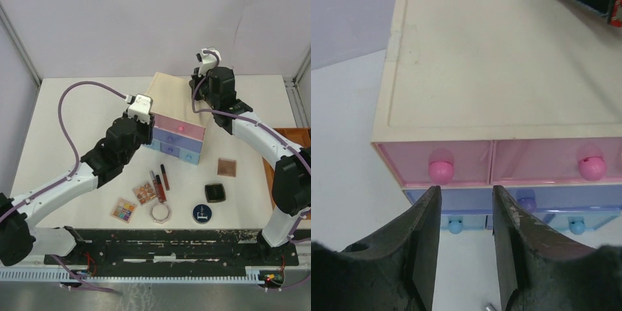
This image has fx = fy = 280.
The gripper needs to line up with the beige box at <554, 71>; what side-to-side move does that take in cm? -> right by 6.2
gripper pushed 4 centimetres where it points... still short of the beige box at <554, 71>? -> yes
